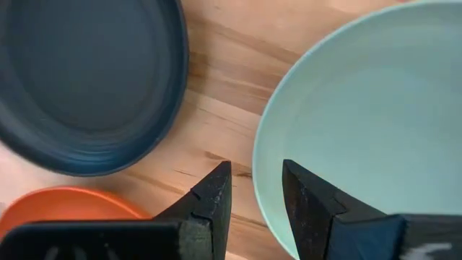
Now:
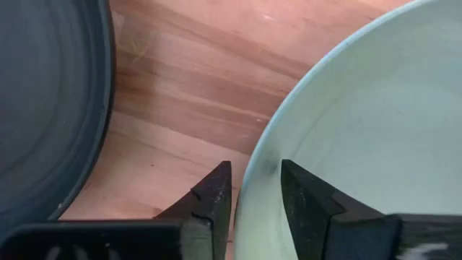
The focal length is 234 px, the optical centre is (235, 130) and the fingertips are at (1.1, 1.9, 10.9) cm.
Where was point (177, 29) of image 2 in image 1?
[223, 37]
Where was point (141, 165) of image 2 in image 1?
[199, 123]
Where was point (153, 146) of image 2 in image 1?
[207, 111]
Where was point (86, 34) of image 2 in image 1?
[171, 41]
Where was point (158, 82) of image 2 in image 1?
[210, 70]
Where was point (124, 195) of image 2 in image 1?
[188, 142]
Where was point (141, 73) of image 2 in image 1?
[200, 64]
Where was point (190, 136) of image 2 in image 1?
[229, 104]
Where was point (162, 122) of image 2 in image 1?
[212, 95]
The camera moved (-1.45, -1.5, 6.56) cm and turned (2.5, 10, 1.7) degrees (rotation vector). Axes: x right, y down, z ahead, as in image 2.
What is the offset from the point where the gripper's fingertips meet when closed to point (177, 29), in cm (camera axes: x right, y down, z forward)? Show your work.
In image 1: (223, 37)
Lens distortion: small
Corrected for the turn = (223, 37) rotated by (-2.5, -10, -1.7) degrees = (179, 47)
Disparity in y = 47 - 29 = 18 px
Pixels from centre = 47 - 130 = -83 px
Depth = (focal length * move down - pixels from centre * move ahead) / disparity = (234 * (-1.5) - (-83) * 6.56) / 18 = (-351 - (-544.48)) / 18 = 193.48 / 18 = 10.7 cm
Right of the camera = (x - centre x) * depth / focal length = (177 - 235) * 10.7 / 234 = -2.7 cm
Down from the camera = (y - centre y) * depth / focal length = (29 - 130) * 10.7 / 234 = -4.6 cm
Offset = (right, down, depth) - fingertips = (-2.7, -4.6, 10.7) - (1.1, 1.9, 10.9) = (-3.8, -6.5, -0.2) cm
Between the fingers? no
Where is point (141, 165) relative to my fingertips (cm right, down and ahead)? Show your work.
In image 1: (199, 123)
Lens distortion: small
Corrected for the turn = (199, 123) rotated by (-2.5, -10, -1.7) degrees = (156, 135)
Disparity in y = 135 - 165 = -30 px
Pixels from centre = 135 - 130 = 5 px
Depth = (focal length * move down - pixels from centre * move ahead) / disparity = (234 * (-1.5) - 5 * 6.56) / (-30) = (-351 - 32.8) / (-30) = -383.8 / (-30) = 12.8 cm
Right of the camera = (x - centre x) * depth / focal length = (141 - 235) * 12.8 / 234 = -5.1 cm
Down from the camera = (y - centre y) * depth / focal length = (165 - 130) * 12.8 / 234 = 1.9 cm
Offset = (right, down, depth) - fingertips = (-5.1, 1.9, 12.8) - (1.1, 1.9, 10.9) = (-6.2, 0.0, 1.9) cm
Between the fingers? no
